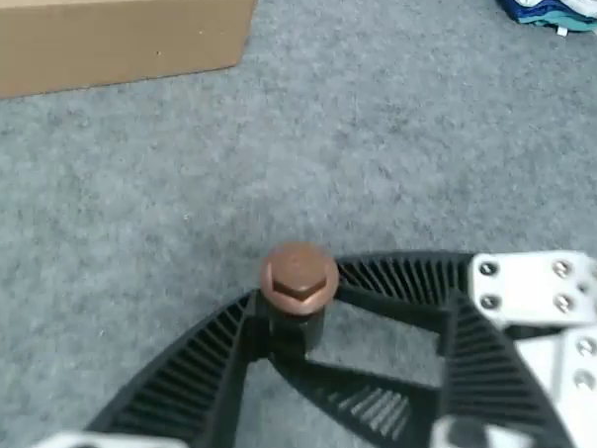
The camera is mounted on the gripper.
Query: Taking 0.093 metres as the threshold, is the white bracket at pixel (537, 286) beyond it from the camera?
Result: Yes
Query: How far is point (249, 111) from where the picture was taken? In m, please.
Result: 0.348 metres
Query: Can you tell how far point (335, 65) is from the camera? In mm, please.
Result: 407 millimetres
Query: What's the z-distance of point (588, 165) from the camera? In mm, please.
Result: 450 millimetres
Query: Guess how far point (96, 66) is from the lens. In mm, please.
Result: 301 millimetres
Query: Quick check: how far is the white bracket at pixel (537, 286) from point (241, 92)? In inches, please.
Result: 11.2 inches
